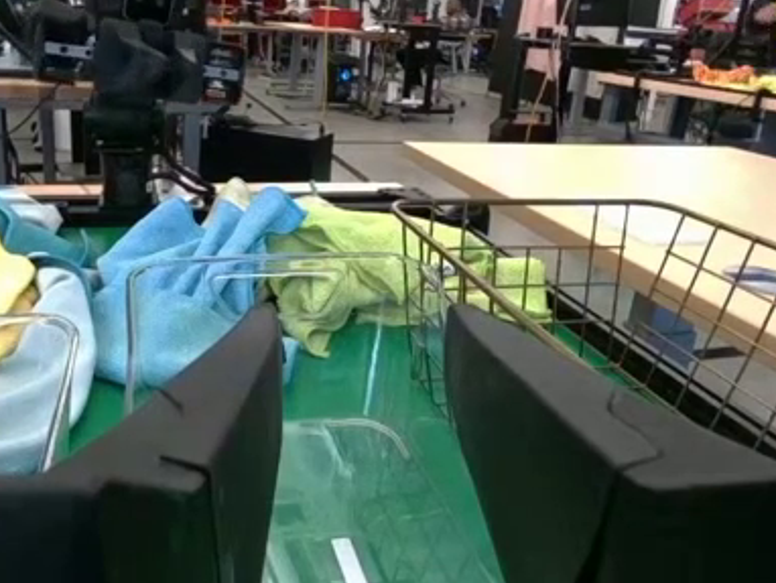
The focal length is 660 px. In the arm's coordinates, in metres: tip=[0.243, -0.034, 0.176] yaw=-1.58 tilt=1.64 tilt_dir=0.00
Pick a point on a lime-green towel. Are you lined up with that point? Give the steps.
Lime-green towel: at (332, 289)
Where the gripper would land if lowered straight down: below the picture
Error right in the picture ≈ 0.024 m
Error up in the picture ≈ 0.391 m
Picture right, in the arm's axes = (cos(yaw), sin(yaw)) = (cos(-1.58), sin(-1.58)) = (-0.009, -1.000)
Picture up, in the arm's axes = (-sin(yaw), cos(yaw)) = (1.000, -0.009)
Move = error right × picture right + error up × picture up = 0.024 × (-0.009, -1.000) + 0.391 × (1.000, -0.009) = (0.391, -0.028) m
Goal = tip + move = (0.243, -0.034) + (0.391, -0.028) = (0.634, -0.062) m
Distance to move = √(0.391² + (-0.028)²) = 0.392 m
Lined up (within 0.02 m)? 0.392 ≥ 0.02, so no
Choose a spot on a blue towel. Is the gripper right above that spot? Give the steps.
Blue towel: at (191, 303)
Where the gripper would land if lowered straight down: below the picture
Error right in the picture ≈ -0.080 m
Error up in the picture ≈ 0.349 m
Picture right, in the arm's axes = (cos(yaw), sin(yaw)) = (cos(-1.58), sin(-1.58)) = (-0.009, -1.000)
Picture up, in the arm's axes = (-sin(yaw), cos(yaw)) = (1.000, -0.009)
Move = error right × picture right + error up × picture up = -0.080 × (-0.009, -1.000) + 0.349 × (1.000, -0.009) = (0.350, 0.077) m
Goal = tip + move = (0.243, -0.034) + (0.350, 0.077) = (0.593, 0.043) m
Distance to move = √(0.350² + 0.077²) = 0.358 m
Lined up (within 0.02 m)? 0.358 ≥ 0.02, so no
